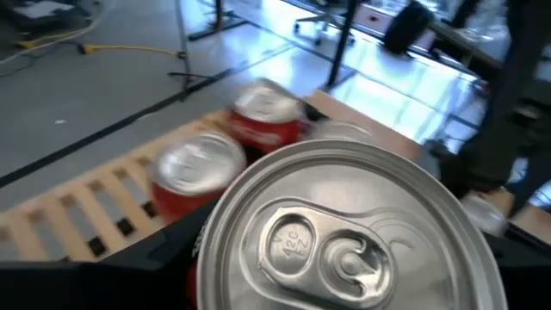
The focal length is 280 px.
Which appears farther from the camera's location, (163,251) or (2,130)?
(2,130)

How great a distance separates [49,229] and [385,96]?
2351 millimetres

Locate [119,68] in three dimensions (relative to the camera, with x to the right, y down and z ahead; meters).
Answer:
(-1.258, -0.709, 2.190)

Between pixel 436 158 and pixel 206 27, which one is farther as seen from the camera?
pixel 206 27

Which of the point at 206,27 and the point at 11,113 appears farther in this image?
the point at 206,27

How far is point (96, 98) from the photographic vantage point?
1.913 m

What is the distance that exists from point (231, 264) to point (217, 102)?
2047mm

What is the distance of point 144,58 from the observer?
2313 mm

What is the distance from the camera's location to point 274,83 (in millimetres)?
221

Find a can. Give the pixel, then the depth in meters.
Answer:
[344,232], 0.059 meters

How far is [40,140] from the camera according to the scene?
1.611 meters

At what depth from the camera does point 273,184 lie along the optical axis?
0.223ft

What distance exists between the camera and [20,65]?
6.831 feet

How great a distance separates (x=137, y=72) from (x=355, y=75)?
1.808m

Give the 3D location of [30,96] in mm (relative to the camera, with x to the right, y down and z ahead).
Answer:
(-1667, -412, 1858)

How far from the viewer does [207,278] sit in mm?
58

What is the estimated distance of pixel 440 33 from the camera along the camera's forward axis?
0.816m

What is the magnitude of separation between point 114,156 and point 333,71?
1691 millimetres
